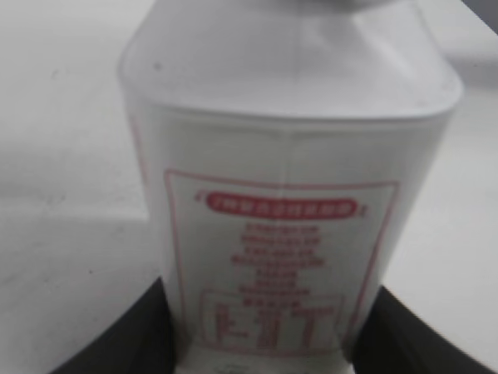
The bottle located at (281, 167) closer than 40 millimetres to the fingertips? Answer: No.
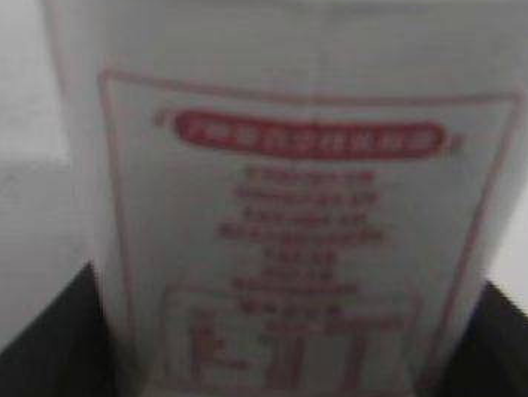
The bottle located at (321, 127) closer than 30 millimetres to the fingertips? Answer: No.
